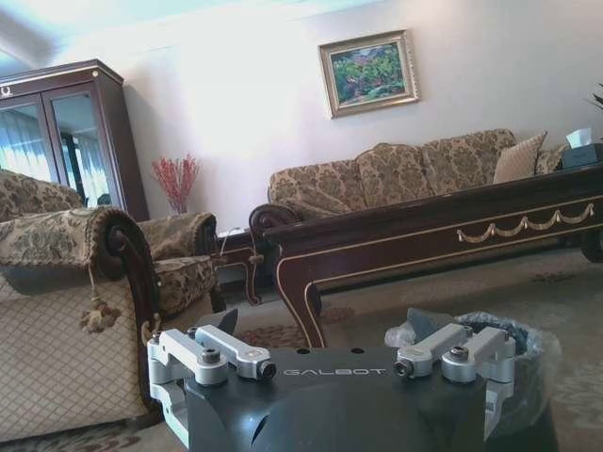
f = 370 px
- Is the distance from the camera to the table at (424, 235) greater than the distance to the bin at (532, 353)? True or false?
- True
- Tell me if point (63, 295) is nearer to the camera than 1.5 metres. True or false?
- True
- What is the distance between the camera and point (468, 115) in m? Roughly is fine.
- Approximately 3.3 metres
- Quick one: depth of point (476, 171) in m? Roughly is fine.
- Approximately 2.9 metres
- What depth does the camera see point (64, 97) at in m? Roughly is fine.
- Approximately 2.9 metres
